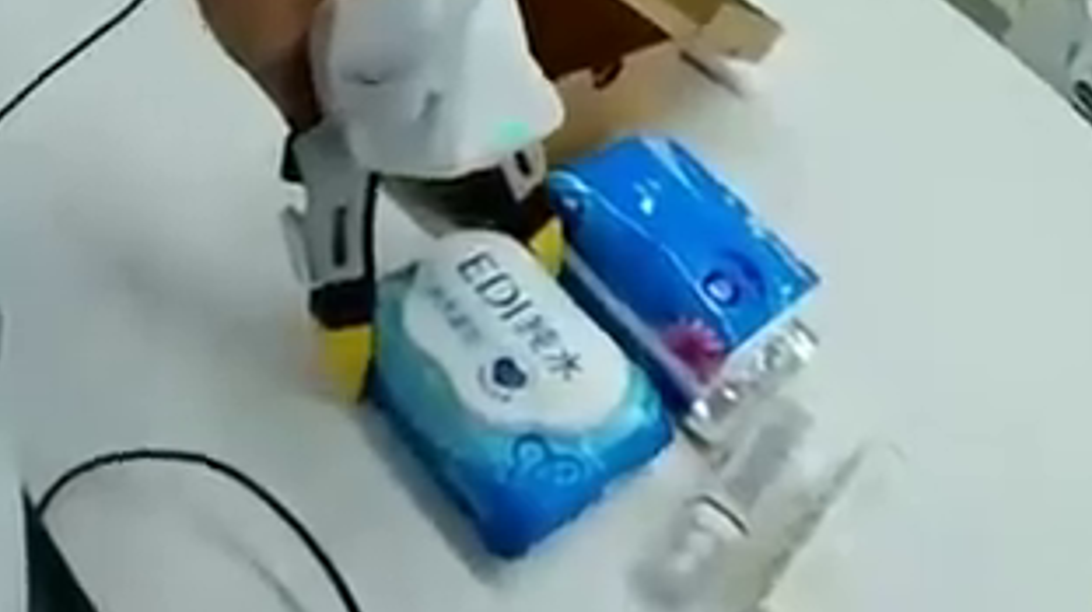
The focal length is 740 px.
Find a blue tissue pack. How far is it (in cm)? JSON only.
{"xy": [495, 379], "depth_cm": 30.3}
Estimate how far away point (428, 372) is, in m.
0.309
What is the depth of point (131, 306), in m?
0.366
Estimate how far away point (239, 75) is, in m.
0.473
